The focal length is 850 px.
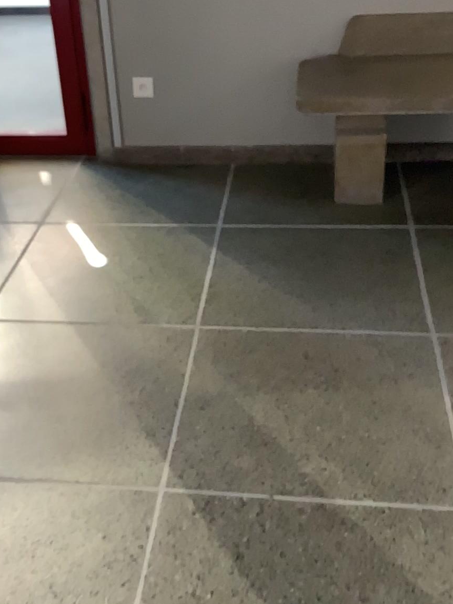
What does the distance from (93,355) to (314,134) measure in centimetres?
161

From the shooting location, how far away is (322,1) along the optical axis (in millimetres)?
3290

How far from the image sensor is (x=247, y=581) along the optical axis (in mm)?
1795

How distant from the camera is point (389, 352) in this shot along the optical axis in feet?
8.08

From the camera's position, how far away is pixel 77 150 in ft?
12.3

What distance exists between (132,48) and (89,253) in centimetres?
101

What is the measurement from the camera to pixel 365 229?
10.1 ft

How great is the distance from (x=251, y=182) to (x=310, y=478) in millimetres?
1693

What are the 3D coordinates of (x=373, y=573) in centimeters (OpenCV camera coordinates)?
(30, 55, 181)

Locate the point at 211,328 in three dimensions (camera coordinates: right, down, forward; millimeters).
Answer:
(-45, 79, 2575)

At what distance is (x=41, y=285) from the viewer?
9.24 ft

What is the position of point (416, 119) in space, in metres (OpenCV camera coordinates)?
(0.71, -0.68, 3.19)

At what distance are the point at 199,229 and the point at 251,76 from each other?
786mm

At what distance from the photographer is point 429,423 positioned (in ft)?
7.23

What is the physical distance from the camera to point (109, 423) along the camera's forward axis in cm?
223

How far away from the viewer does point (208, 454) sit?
212 cm
